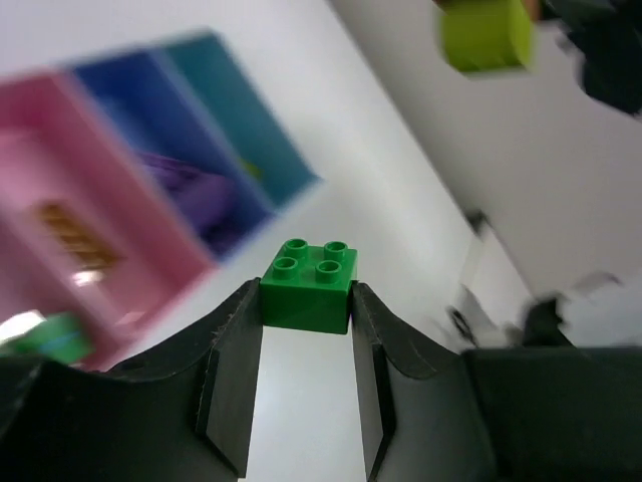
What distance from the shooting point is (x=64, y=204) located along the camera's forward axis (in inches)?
11.23

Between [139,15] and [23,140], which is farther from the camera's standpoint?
[139,15]

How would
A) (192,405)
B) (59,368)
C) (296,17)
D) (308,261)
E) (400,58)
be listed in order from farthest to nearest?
1. (400,58)
2. (296,17)
3. (308,261)
4. (192,405)
5. (59,368)

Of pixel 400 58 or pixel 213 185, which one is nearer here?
pixel 213 185

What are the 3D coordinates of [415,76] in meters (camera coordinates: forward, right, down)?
(0.683, 0.159, -0.287)

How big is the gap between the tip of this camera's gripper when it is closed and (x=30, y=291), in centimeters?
20.2

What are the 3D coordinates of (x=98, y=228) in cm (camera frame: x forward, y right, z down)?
(29.7, -17.2, -1.0)

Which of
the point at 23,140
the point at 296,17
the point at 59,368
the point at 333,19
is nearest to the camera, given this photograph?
the point at 59,368

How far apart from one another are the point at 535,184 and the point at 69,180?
2.321 ft

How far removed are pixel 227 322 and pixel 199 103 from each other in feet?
1.116

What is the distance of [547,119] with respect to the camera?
25.03 inches

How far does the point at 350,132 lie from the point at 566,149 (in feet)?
1.224

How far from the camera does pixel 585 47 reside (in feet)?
0.895

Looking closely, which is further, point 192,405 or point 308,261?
point 308,261

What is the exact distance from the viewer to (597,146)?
626 mm

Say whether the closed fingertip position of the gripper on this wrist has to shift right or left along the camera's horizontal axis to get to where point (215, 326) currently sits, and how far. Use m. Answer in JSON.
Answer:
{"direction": "left", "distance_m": 0.021}

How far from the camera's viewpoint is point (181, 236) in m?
0.268

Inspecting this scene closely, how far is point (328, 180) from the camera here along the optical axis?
1.660 ft

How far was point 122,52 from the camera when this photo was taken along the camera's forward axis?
29.3 centimetres

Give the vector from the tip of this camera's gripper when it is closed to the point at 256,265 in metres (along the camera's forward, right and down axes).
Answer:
(0.242, -0.061, 0.006)

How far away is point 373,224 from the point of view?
0.545 metres

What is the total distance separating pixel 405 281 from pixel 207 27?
40.5 cm

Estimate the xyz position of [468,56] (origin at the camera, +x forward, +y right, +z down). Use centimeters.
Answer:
(16.8, 6.2, -7.9)

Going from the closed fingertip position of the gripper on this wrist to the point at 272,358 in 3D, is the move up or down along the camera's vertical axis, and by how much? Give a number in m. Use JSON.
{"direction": "down", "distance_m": 0.093}

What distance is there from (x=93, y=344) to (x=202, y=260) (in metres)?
0.083

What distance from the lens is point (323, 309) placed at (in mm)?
134

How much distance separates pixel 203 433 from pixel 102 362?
19.6 cm
